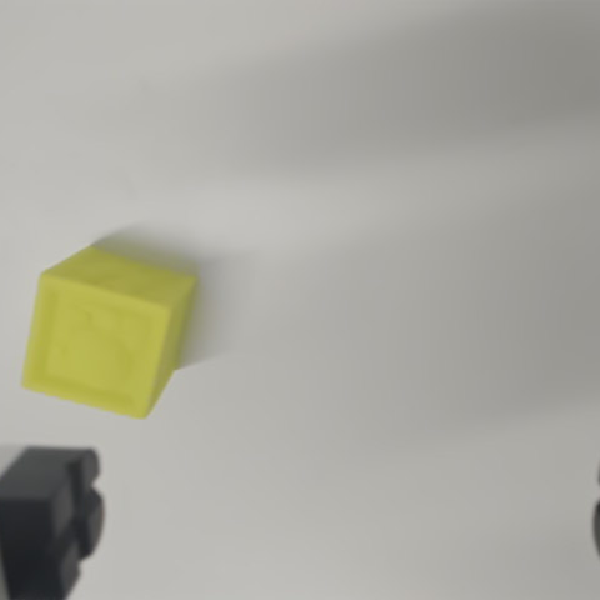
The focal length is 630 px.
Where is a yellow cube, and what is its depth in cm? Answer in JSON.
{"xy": [110, 313], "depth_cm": 26.8}
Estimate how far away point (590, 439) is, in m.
0.34
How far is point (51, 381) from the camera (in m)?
0.27
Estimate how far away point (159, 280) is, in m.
0.30
